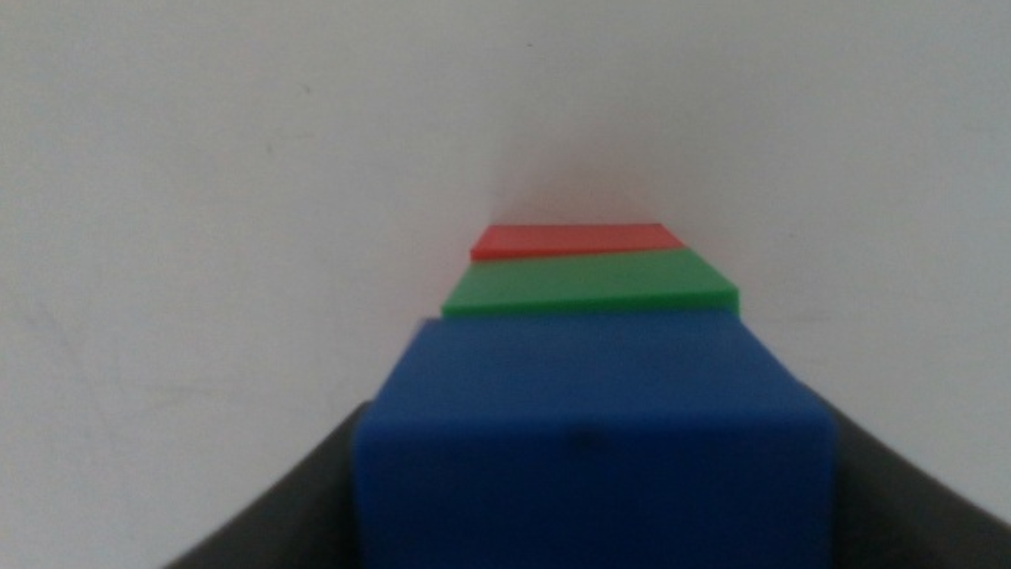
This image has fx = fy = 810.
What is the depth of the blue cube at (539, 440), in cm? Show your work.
Real span: about 5.8 cm
Edges: (355, 440), (834, 440)
Apparent span = 834 - 355 = 479 px
Distance = focal length * real span / apparent span = 810 * 5.8 / 479 = 9.8 cm
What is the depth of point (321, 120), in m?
0.23
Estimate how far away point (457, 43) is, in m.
0.23
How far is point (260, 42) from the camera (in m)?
0.22
